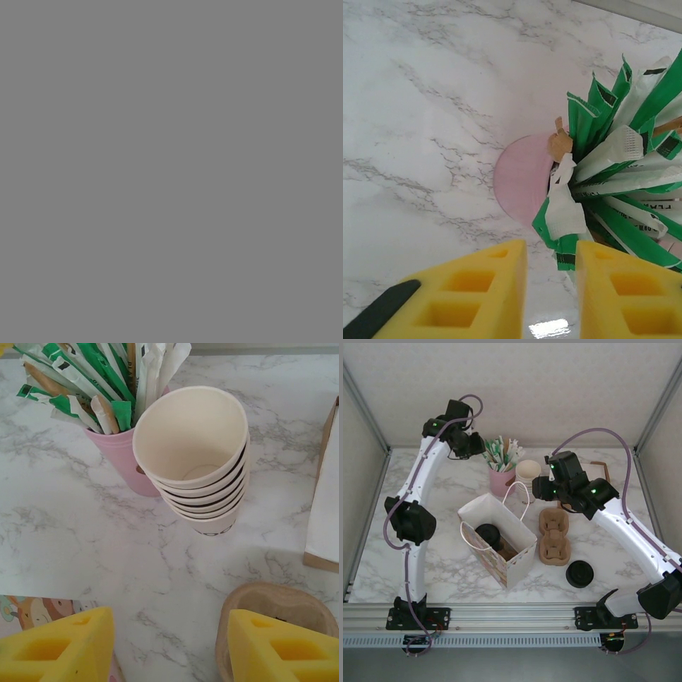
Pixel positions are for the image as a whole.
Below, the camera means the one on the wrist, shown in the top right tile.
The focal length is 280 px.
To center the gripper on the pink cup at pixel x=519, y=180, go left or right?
Left.

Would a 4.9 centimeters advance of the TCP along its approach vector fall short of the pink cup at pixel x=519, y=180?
Yes.

